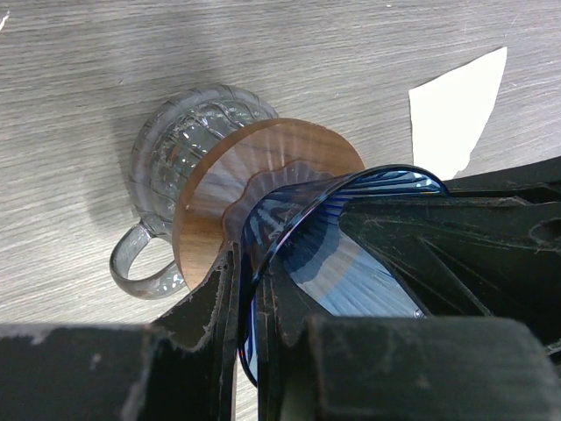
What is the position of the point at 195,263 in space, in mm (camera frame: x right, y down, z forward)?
(-37, 23, 162)

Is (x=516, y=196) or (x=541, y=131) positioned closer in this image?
(x=516, y=196)

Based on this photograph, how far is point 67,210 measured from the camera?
22.2cm

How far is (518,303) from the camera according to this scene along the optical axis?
12.1 centimetres

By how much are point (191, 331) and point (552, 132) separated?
1.762ft

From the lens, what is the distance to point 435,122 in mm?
358

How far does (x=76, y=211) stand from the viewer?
225 mm

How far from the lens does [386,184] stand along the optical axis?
15.0cm

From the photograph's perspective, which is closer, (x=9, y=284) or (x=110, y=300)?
(x=9, y=284)

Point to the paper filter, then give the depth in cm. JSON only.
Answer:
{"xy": [459, 109], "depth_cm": 36.9}

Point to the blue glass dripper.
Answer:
(324, 254)

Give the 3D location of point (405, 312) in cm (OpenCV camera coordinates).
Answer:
(5.1, 4.2, 15.7)

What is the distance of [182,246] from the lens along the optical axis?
0.515ft

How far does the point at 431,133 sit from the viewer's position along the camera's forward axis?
361 millimetres

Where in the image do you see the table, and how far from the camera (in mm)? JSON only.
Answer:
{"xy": [17, 132], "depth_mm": 195}

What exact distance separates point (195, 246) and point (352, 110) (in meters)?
0.20

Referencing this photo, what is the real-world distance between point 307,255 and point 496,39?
318 millimetres

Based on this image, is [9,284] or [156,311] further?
[156,311]

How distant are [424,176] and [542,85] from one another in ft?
1.25

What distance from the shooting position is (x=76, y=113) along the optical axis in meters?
0.21
